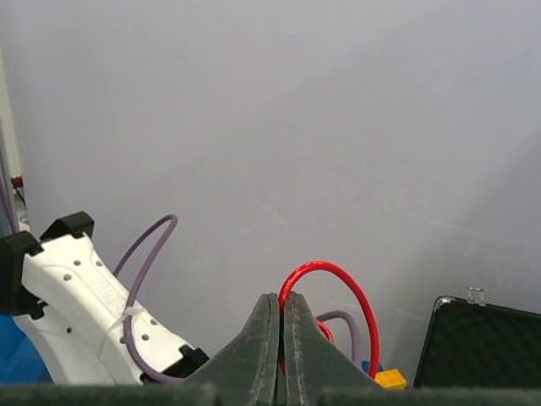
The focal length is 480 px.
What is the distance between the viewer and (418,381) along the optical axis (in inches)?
30.93

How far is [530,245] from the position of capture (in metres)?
0.769

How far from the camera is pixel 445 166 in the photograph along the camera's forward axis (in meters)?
0.735

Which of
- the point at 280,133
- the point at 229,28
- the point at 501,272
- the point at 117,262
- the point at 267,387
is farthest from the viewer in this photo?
the point at 117,262

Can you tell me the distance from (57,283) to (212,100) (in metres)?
0.367

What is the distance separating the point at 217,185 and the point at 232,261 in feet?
0.467

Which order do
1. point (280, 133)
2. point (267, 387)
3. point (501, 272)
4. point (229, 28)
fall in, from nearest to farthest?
point (267, 387)
point (229, 28)
point (280, 133)
point (501, 272)

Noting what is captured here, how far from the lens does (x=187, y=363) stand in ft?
1.421

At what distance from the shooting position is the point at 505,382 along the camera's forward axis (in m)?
0.756

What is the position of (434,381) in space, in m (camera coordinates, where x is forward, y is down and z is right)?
(0.776, 0.301, 0.277)

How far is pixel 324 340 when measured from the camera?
0.326 ft

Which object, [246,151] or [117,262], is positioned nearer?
[246,151]

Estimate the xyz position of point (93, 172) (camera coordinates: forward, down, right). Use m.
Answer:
(0.783, -0.048, -0.284)

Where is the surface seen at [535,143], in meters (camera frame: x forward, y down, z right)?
(0.703, -0.089, 0.394)

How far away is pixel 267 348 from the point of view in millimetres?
95

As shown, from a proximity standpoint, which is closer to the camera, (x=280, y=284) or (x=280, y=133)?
(x=280, y=133)

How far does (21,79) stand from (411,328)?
0.770m

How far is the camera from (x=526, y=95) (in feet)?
2.226

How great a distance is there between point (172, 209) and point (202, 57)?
9.66 inches

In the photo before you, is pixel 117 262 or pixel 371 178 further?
pixel 117 262

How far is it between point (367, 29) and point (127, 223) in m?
0.484

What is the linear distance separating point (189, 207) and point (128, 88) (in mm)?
204

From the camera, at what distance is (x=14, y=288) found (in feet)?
1.580
